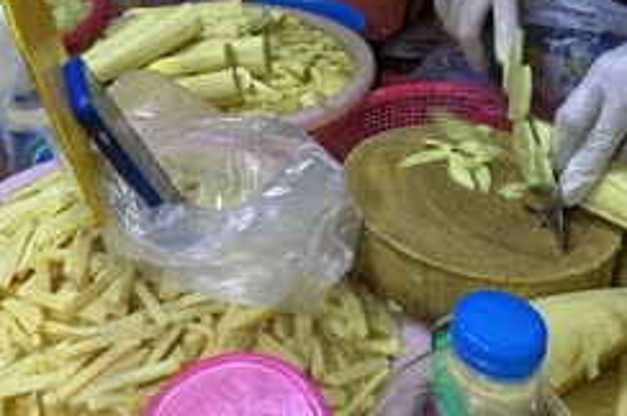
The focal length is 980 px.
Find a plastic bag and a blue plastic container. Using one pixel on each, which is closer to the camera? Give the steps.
Plastic bag: pixel (232, 204), depth ≈ 87.0 cm
Blue plastic container: pixel (319, 8), depth ≈ 139.7 cm
Depths: 87.0 < 139.7
Answer: plastic bag
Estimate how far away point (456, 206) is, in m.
0.855
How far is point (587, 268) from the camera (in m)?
0.790
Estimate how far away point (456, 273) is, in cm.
78.1
